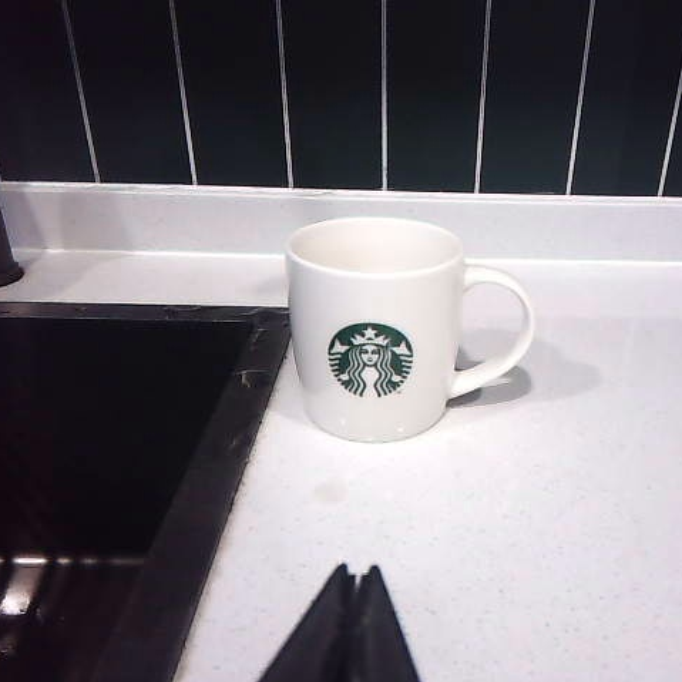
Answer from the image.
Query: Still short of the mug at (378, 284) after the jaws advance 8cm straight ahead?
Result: Yes
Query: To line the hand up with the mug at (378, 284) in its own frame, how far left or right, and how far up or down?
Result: Left by 1.5cm; down by 4.2cm
